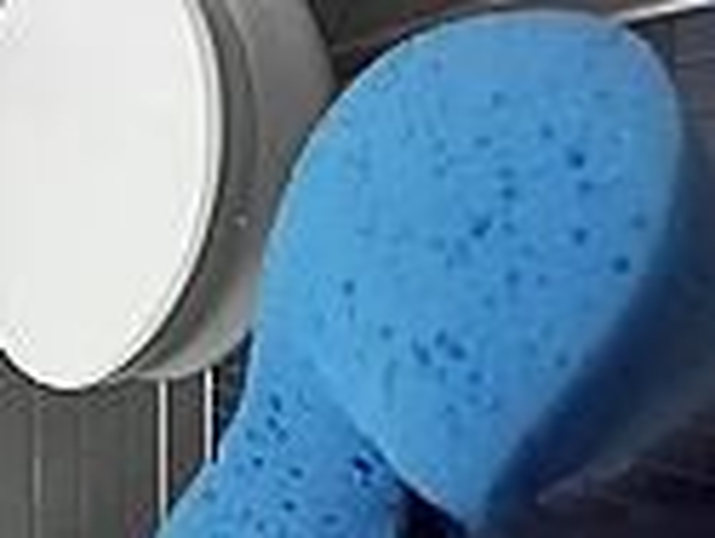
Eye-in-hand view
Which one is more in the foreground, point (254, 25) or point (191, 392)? Point (254, 25) sits closer.
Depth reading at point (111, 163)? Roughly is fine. Maybe 33cm.
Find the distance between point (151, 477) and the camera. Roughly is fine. Approximately 104cm.
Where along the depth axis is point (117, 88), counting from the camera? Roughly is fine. Roughly 32cm.
